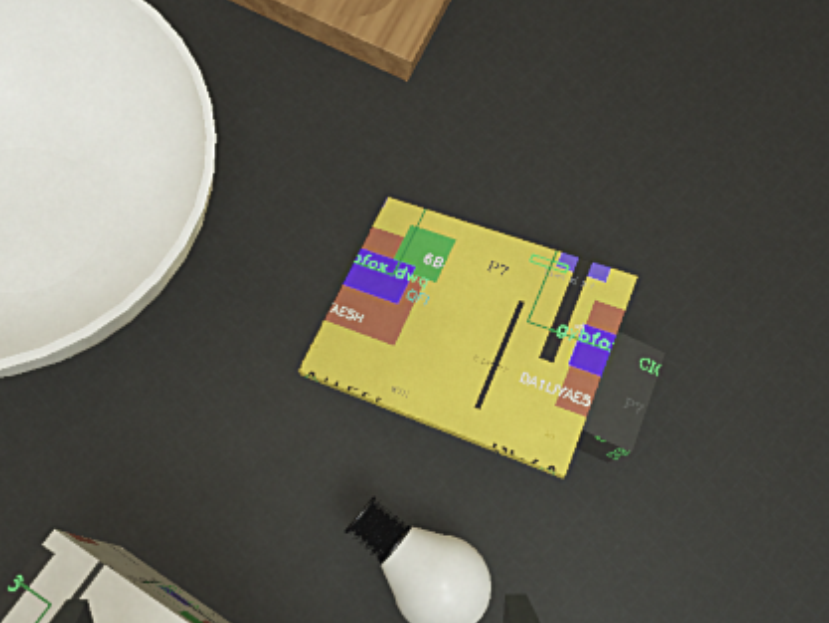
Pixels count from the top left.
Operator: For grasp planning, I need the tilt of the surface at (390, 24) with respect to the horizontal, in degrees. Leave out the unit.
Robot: 0
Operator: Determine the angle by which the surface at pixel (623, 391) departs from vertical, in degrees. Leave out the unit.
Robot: 90
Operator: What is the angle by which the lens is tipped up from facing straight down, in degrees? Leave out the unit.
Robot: 24
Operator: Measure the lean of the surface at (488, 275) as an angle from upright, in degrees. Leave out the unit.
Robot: 77
